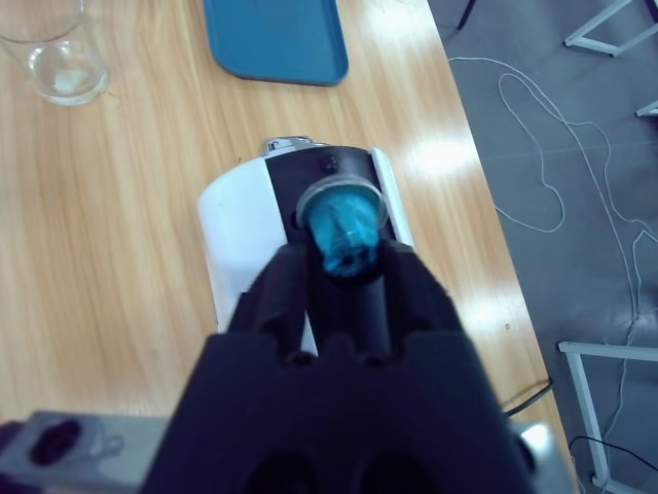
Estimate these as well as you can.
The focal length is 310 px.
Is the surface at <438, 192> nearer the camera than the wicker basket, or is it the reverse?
There isn't a wicker basket in this view.
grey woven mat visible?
No
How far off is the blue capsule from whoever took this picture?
101 mm from the camera.
